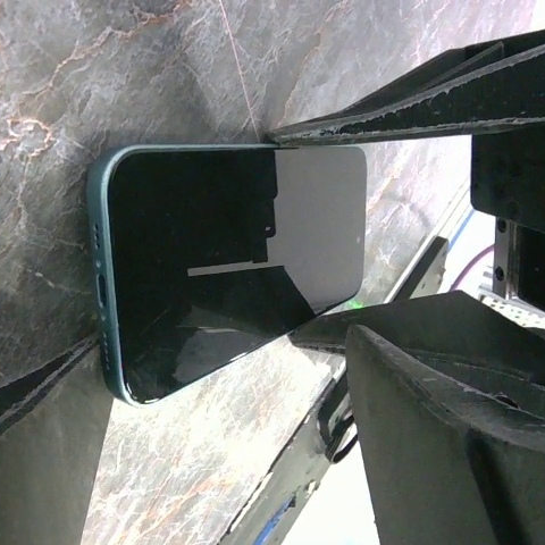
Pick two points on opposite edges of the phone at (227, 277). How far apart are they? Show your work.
Real size: about 6.8 cm
Endpoints: (226, 147), (228, 363)
Apparent size = sqrt((228 - 226)^2 + (363 - 147)^2) = 216 px
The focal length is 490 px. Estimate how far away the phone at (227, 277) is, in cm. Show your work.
Distance from the camera = focal length * real size / apparent size = 490 * 6.8 / 216 = 15.4 cm
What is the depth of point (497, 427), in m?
0.074
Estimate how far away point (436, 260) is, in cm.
42.3
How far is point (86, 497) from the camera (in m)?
0.118
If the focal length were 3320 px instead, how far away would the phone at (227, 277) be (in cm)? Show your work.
Distance from the camera = focal length * real size / apparent size = 3320 * 6.8 / 216 = 104.5 cm
